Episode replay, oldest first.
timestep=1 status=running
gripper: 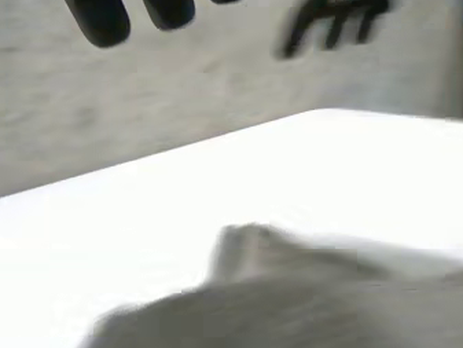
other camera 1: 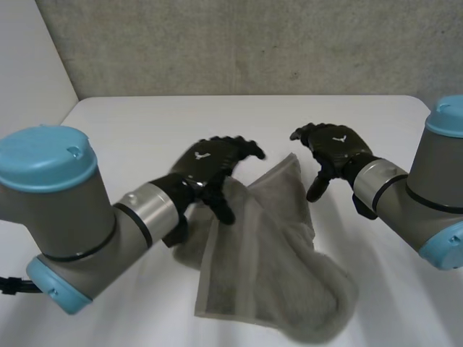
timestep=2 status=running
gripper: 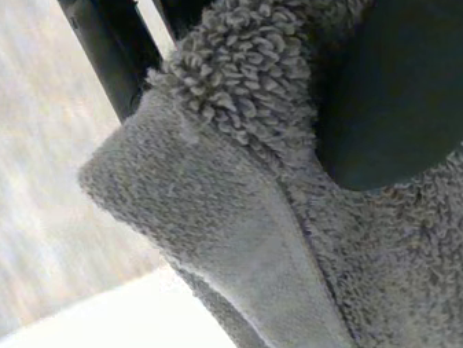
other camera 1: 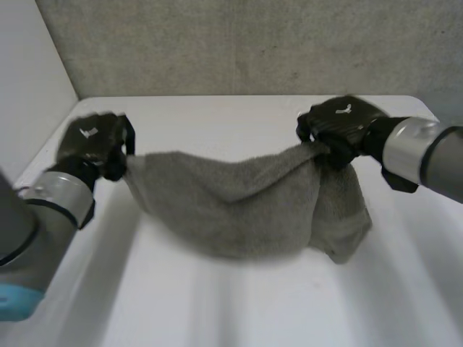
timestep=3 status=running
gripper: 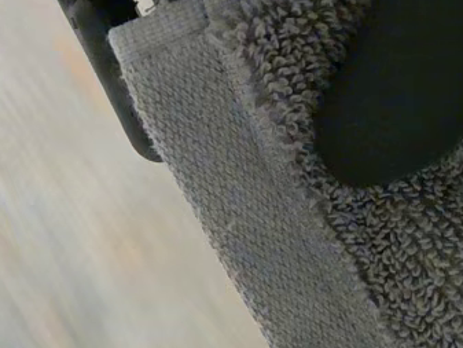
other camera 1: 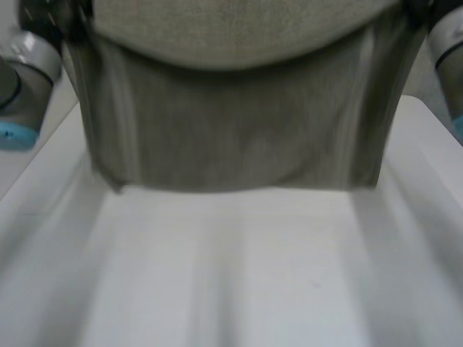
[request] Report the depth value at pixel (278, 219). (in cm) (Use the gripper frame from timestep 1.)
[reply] 53.8
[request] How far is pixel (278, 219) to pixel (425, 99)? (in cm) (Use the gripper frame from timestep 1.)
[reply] 81.2
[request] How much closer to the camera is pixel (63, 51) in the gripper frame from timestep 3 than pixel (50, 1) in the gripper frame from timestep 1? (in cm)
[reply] 11.4
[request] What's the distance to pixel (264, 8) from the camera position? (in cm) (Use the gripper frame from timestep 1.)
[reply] 87.5
